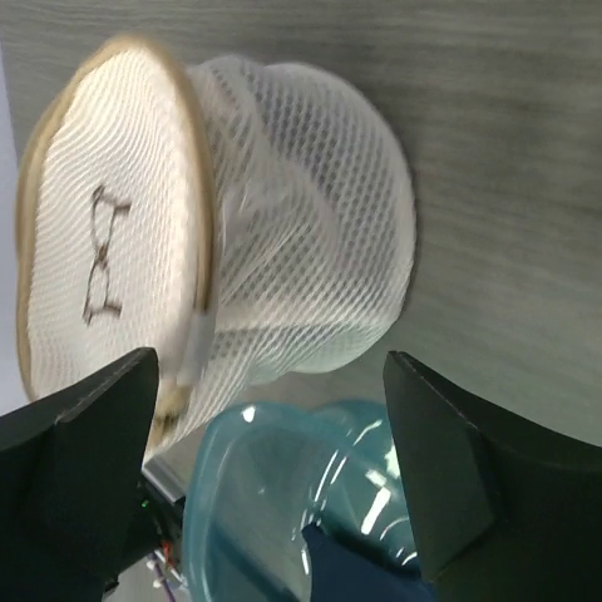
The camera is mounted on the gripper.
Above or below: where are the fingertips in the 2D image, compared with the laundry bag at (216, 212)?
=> below
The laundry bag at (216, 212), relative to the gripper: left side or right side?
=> left
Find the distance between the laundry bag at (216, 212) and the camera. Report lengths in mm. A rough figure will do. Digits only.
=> 149
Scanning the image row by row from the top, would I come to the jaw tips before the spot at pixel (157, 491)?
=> yes
